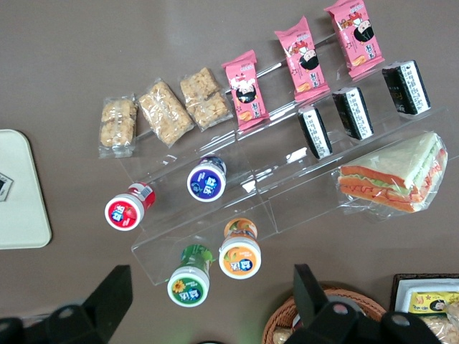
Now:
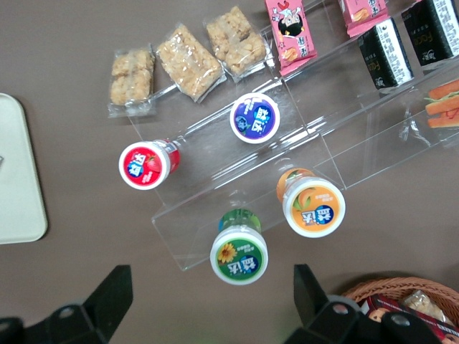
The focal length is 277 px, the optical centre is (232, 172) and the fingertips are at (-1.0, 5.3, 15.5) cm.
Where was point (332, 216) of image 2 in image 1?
[251, 266]
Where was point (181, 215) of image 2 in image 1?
[154, 246]
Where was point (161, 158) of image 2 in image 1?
[136, 209]
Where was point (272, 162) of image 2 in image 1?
[222, 211]
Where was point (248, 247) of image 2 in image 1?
[193, 283]
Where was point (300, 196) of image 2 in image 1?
[229, 252]
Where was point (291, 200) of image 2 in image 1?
[222, 254]
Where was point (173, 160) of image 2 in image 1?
[148, 202]
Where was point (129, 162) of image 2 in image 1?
[112, 211]
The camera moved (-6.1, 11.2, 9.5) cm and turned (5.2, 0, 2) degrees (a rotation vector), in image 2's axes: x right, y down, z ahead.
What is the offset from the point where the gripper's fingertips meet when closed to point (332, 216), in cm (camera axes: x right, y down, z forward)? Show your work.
In image 1: (251, 266)
Lens distortion: small
Corrected for the turn = (251, 266) rotated by (-5.2, 0, -2) degrees = (256, 294)
Shift in y = 294 - 216 = 78 px
Pixels from centre = 294 - 172 = 122 px
Depth = (focal length * move down - pixels from centre * move ahead) / shift = (277 * 11.2 - 122 * 9.5) / 78 = (3102.4 - 1159) / 78 = 1943.4 / 78 = 24.9 cm
Right of the camera = (x - centre x) * depth / focal length = (332 - 232) * 24.9 / 277 = 9.0 cm
Down from the camera = (y - centre y) * depth / focal length = (216 - 172) * 24.9 / 277 = 4.0 cm
Offset = (right, down, depth) - fingertips = (9.0, 4.0, 24.9) - (-1.0, 5.3, 15.5) = (10.0, -1.3, 9.4) cm
If I closed now, would that point be between the fingertips? no
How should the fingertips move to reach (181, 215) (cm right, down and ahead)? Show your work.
In image 1: (154, 246)
Lens distortion: small
Corrected for the turn = (154, 246) rotated by (-5.2, 0, -2) degrees = (155, 276)
Shift in y = 276 - 215 = 61 px
Pixels from centre = 276 - 172 = 104 px
Depth = (focal length * move down - pixels from centre * move ahead) / shift = (277 * 11.2 - 104 * 9.5) / 61 = (3102.4 - 988) / 61 = 2114.4 / 61 = 34.7 cm
Right of the camera = (x - centre x) * depth / focal length = (181 - 232) * 34.7 / 277 = -6.4 cm
Down from the camera = (y - centre y) * depth / focal length = (215 - 172) * 34.7 / 277 = 5.4 cm
Offset = (right, down, depth) - fingertips = (-6.4, 5.4, 34.7) - (-1.0, 5.3, 15.5) = (-5.4, 0.1, 19.2) cm
If I closed now, would that point be between the fingertips? no
